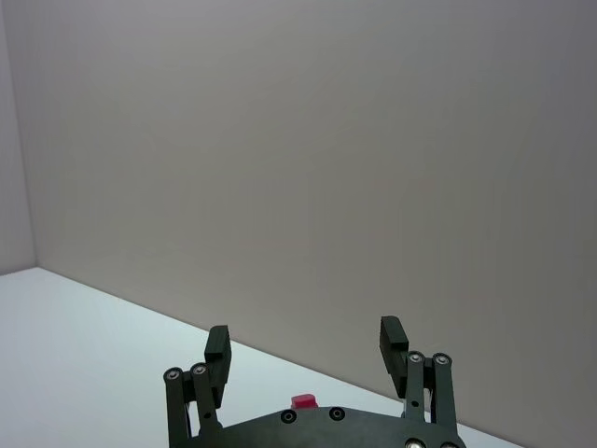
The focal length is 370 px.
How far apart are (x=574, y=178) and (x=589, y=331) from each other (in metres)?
0.133

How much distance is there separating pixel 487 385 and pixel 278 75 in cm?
39.5

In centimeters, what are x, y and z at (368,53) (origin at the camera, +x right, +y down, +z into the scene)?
(7.2, -17.0, 36.3)

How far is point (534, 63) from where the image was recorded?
0.981 ft

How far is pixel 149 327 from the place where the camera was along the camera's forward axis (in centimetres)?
54.3

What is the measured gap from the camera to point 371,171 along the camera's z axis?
0.384 meters

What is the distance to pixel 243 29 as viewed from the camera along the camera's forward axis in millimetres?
424

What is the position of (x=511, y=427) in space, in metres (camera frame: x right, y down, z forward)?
(0.212, 0.200, 0.359)

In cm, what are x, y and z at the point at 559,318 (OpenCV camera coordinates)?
(23.3, 8.4, 32.2)

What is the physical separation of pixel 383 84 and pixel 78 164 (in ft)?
1.764

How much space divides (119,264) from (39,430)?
30.8 centimetres

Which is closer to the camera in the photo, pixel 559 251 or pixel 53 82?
pixel 559 251

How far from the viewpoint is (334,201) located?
1.349 ft

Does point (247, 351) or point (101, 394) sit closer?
point (101, 394)

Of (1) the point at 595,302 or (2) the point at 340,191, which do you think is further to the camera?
(2) the point at 340,191

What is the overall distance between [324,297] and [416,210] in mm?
152

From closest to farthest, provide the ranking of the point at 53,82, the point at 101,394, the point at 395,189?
the point at 395,189 → the point at 101,394 → the point at 53,82

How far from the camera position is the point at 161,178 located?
21.16 inches

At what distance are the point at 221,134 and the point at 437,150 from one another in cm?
26.5

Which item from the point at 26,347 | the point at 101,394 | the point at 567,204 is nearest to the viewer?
the point at 567,204

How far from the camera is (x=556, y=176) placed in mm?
305

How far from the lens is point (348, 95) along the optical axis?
0.381m

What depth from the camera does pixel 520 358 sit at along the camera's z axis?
34.3 centimetres
